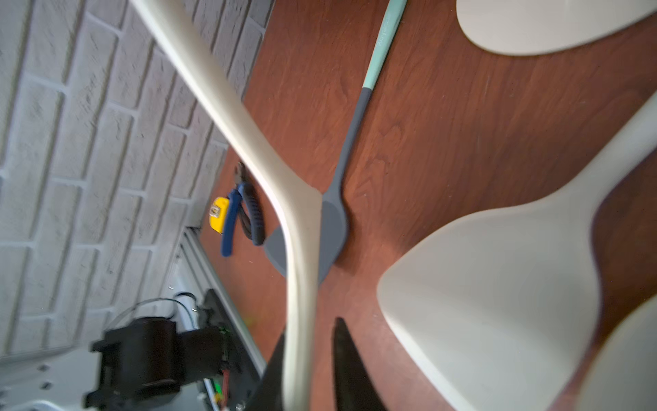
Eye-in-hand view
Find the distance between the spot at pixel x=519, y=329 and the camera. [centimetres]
Somewhere near 12.2 centimetres.

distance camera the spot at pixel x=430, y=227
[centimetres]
I'd say 18.6 centimetres.

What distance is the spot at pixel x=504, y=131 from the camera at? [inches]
That's 6.4 inches.

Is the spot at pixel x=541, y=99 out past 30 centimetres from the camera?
Nope.

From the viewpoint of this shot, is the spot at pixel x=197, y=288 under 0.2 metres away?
Nope.

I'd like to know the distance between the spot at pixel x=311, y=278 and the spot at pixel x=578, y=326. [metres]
They're about 0.144 metres apart.

